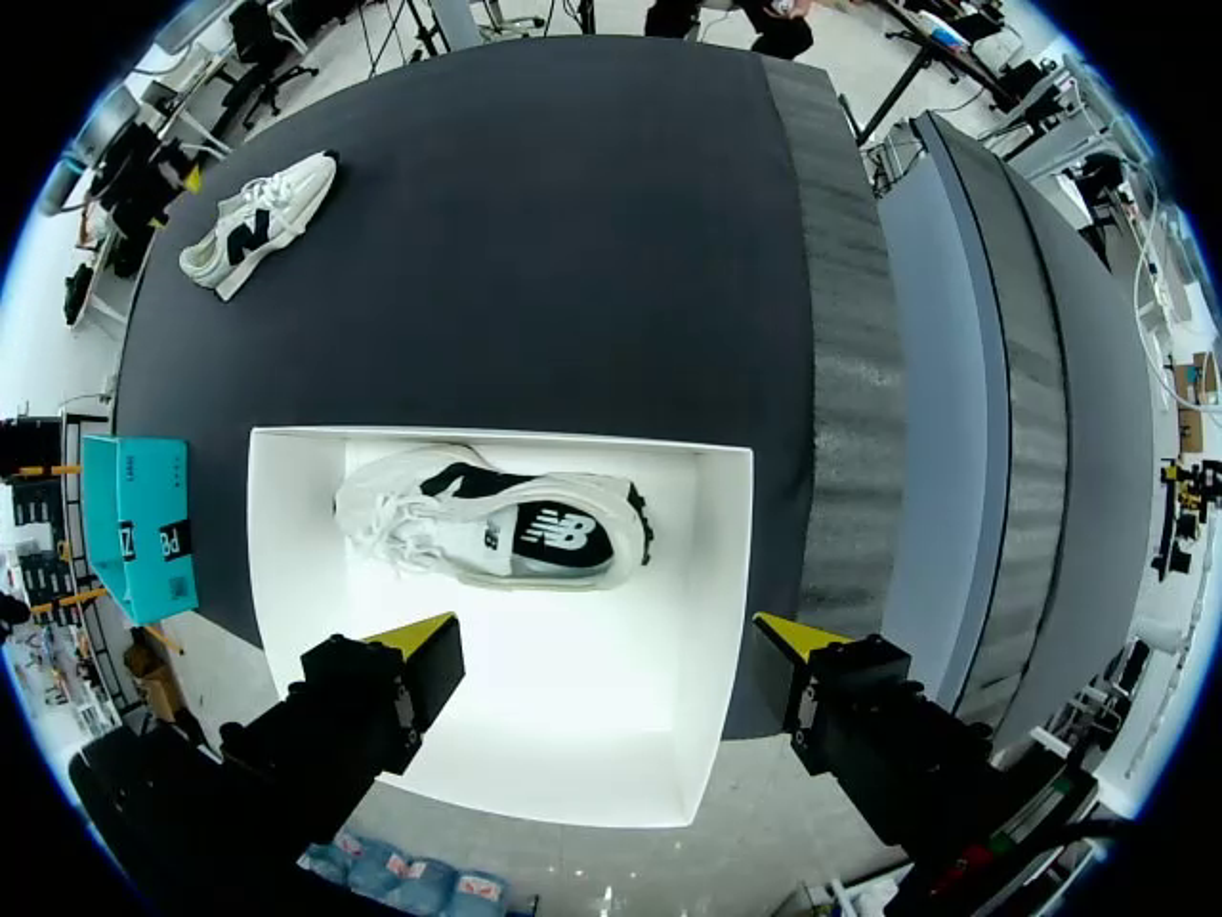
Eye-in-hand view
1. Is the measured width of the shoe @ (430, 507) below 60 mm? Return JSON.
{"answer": false}
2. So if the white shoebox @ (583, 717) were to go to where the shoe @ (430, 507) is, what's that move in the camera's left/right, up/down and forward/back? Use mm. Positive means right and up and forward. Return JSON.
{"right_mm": -110, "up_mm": 231, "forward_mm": -78}
